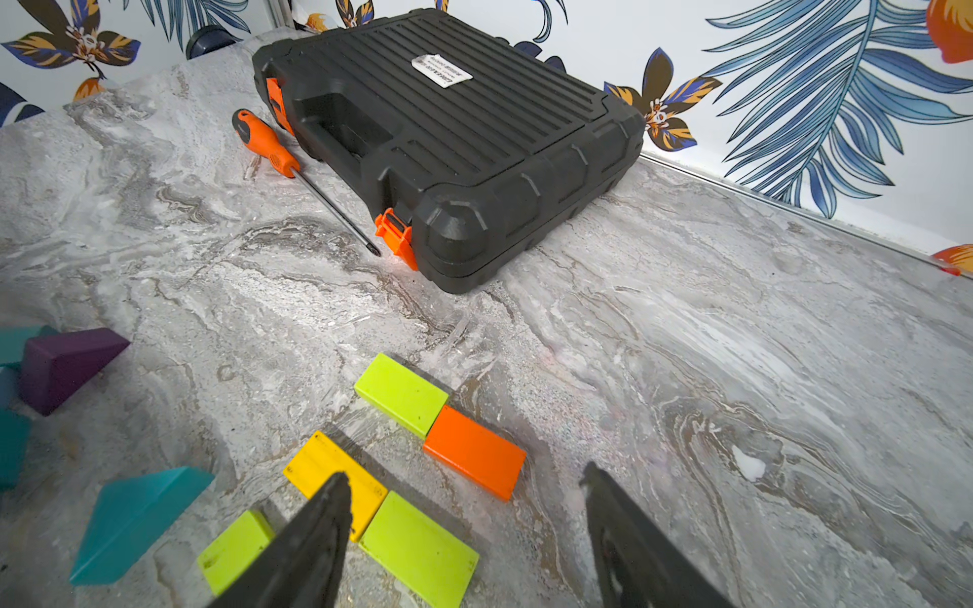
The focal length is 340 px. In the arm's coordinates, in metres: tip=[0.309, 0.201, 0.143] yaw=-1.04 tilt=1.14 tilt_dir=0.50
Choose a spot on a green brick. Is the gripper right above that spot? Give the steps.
Green brick: pixel (419, 547)
Where the gripper would land: (456, 540)
Offset right in the image ≈ -0.020 m
Offset up in the image ≈ -0.003 m
Image right, in the arm's axes = (cos(yaw), sin(yaw)) = (cos(-1.04), sin(-1.04)) = (0.506, -0.862)
Image up, in the arm's axes = (-sin(yaw), cos(yaw)) = (0.862, 0.506)
Move = offset right × image right + offset up × image up = -0.020 × (0.506, -0.862) + (-0.003) × (0.862, 0.506) = (-0.013, 0.016) m
Goal = tip + move = (0.309, 0.201) + (-0.013, 0.016) = (0.296, 0.217) m
Length of the move = √((-0.013)² + 0.016²) = 0.021 m
Lined up (within 0.02 m)? 0.021 ≥ 0.02, so no
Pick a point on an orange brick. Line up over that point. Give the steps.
Orange brick: pixel (474, 457)
Where the gripper would land: (456, 540)
Offset right in the image ≈ 0.009 m
Offset up in the image ≈ 0.040 m
Image right, in the arm's axes = (cos(yaw), sin(yaw)) = (cos(-1.04), sin(-1.04)) = (0.506, -0.862)
Image up, in the arm's axes = (-sin(yaw), cos(yaw)) = (0.862, 0.506)
Move = offset right × image right + offset up × image up = 0.009 × (0.506, -0.862) + 0.040 × (0.862, 0.506) = (0.039, 0.012) m
Goal = tip + move = (0.309, 0.201) + (0.039, 0.012) = (0.348, 0.213) m
Length of the move = √(0.039² + 0.012²) = 0.041 m
Lined up before moving (within 0.02 m)? 0.041 ≥ 0.02, so no
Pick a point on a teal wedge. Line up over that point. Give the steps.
Teal wedge: pixel (136, 521)
Where the gripper would land: (456, 540)
Offset right in the image ≈ -0.167 m
Offset up in the image ≈ 0.004 m
Image right, in the arm's axes = (cos(yaw), sin(yaw)) = (cos(-1.04), sin(-1.04)) = (0.506, -0.862)
Image up, in the arm's axes = (-sin(yaw), cos(yaw)) = (0.862, 0.506)
Move = offset right × image right + offset up × image up = -0.167 × (0.506, -0.862) + 0.004 × (0.862, 0.506) = (-0.081, 0.146) m
Goal = tip + move = (0.309, 0.201) + (-0.081, 0.146) = (0.228, 0.347) m
Length of the move = √((-0.081)² + 0.146²) = 0.167 m
Lined up before moving (within 0.02 m)? 0.167 ≥ 0.02, so no
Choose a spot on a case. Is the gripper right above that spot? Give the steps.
Case: pixel (447, 138)
Where the gripper would land: (456, 540)
Offset right in the image ≈ -0.021 m
Offset up in the image ≈ 0.274 m
Image right, in the arm's axes = (cos(yaw), sin(yaw)) = (cos(-1.04), sin(-1.04)) = (0.506, -0.862)
Image up, in the arm's axes = (-sin(yaw), cos(yaw)) = (0.862, 0.506)
Move = offset right × image right + offset up × image up = -0.021 × (0.506, -0.862) + 0.274 × (0.862, 0.506) = (0.226, 0.157) m
Goal = tip + move = (0.309, 0.201) + (0.226, 0.157) = (0.535, 0.358) m
Length of the move = √(0.226² + 0.157²) = 0.275 m
Lined up (within 0.02 m)? 0.275 ≥ 0.02, so no
